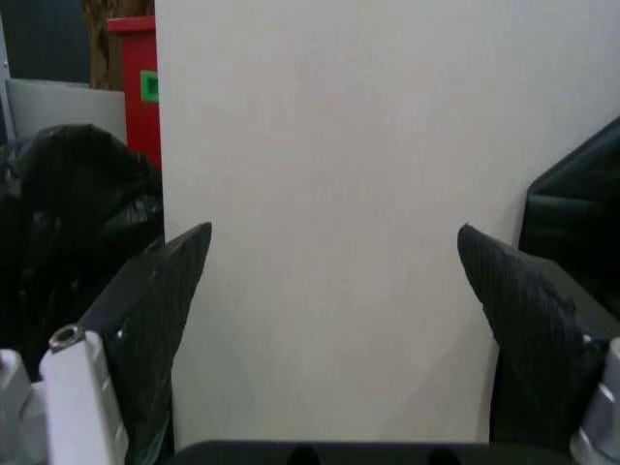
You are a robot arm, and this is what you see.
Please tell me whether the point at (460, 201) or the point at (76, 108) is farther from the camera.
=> The point at (76, 108).
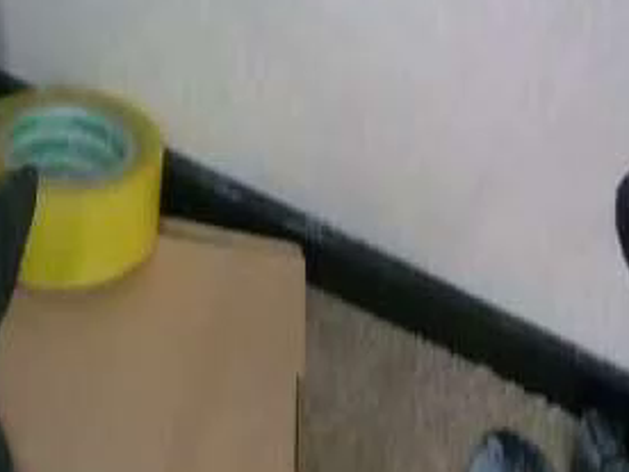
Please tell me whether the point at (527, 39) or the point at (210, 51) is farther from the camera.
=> The point at (210, 51).
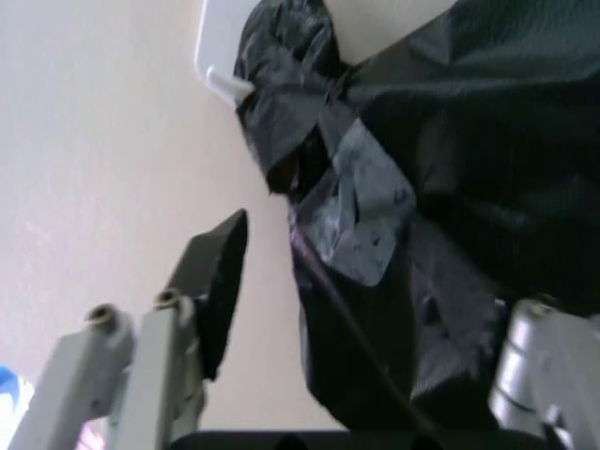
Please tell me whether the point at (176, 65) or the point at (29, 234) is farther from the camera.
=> The point at (29, 234).
